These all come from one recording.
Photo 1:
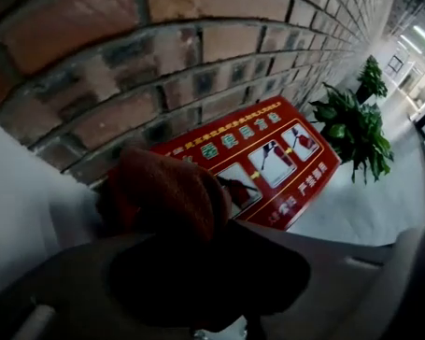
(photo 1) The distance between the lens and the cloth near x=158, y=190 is 3.2 inches.
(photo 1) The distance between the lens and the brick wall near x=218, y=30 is 4.8 inches.
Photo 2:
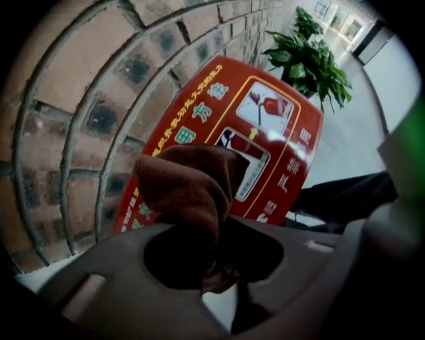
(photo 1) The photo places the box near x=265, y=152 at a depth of 8.4 inches.
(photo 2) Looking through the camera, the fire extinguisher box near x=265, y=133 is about 4.1 inches away.
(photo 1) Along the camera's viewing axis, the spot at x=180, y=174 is 3.5 inches out.
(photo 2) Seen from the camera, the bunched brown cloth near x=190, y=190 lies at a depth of 3.2 inches.
